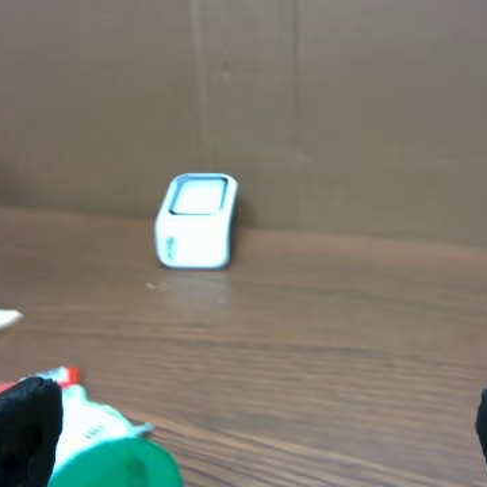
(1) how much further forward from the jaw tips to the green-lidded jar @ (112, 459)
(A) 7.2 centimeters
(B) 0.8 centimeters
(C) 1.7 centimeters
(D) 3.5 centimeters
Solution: (A) 7.2 centimeters
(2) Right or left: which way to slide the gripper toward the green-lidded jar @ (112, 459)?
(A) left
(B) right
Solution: (A) left
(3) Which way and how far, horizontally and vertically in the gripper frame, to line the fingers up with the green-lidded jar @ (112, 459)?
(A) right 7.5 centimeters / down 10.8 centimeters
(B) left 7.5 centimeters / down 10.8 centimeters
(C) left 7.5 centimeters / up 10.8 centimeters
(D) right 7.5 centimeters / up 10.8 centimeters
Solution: (B) left 7.5 centimeters / down 10.8 centimeters
